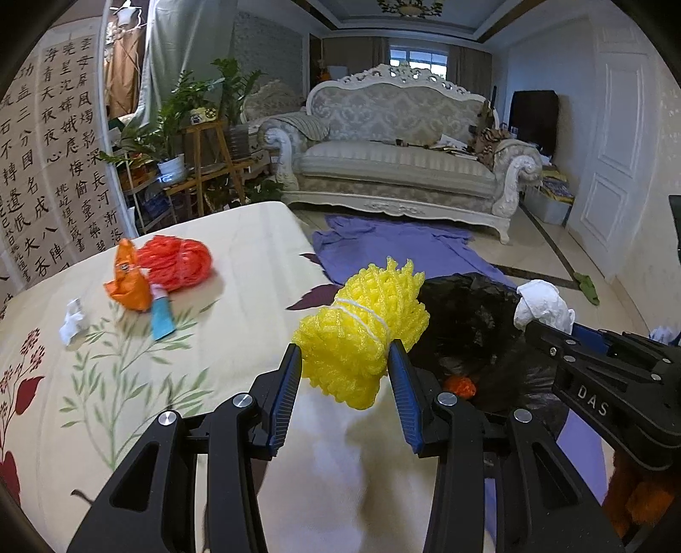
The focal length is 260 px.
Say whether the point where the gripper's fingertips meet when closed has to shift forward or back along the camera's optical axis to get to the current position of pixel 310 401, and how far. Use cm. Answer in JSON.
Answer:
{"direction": "forward", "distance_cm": 2.2}

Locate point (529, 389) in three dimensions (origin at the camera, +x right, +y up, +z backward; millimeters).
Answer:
(239, -133, -255)

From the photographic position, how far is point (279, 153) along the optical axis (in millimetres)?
1554

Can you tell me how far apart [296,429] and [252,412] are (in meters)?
0.080

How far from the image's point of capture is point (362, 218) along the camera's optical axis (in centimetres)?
169.8

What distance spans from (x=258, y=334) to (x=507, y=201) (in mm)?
1713

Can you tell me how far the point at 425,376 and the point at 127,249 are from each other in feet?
1.003

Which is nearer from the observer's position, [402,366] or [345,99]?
[402,366]

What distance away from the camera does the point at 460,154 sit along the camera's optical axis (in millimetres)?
1440

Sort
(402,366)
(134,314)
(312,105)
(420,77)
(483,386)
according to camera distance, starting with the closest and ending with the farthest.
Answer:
1. (402,366)
2. (134,314)
3. (483,386)
4. (420,77)
5. (312,105)

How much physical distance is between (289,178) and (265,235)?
1.489 metres

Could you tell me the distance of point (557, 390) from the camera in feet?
0.272

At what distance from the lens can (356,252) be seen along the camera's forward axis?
1.395 metres

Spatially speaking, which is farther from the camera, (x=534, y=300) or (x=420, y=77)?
(x=420, y=77)

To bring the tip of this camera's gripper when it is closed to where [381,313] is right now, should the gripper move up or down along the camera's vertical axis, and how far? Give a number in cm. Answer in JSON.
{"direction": "up", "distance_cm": 2.2}

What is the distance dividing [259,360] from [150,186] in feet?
5.151

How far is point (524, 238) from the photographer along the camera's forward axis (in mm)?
1632

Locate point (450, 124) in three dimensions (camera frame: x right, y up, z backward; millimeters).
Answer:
(849, 1289, -1668)

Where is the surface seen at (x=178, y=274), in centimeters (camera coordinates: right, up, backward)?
(-15.9, 1.1, -21.5)

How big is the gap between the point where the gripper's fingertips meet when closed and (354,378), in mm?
20

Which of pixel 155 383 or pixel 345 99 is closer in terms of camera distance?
pixel 155 383

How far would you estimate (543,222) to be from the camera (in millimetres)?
1934

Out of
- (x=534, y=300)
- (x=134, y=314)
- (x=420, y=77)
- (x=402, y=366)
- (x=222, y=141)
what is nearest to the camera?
(x=402, y=366)

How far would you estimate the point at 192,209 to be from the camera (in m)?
1.367

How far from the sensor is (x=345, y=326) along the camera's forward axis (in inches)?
4.27

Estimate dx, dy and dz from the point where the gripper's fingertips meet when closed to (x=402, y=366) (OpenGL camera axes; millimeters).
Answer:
(22, 4, 37)

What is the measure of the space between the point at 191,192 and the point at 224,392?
155.5 centimetres
